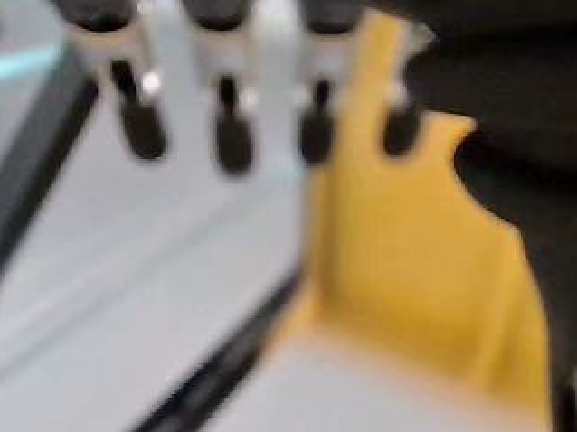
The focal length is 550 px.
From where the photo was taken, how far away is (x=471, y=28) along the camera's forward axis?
6.6 cm

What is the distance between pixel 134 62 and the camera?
0.156 m

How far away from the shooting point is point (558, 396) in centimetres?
7.6

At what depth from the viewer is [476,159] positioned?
0.069m

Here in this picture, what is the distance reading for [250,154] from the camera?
0.163 metres

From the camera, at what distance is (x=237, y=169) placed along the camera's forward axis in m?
0.165
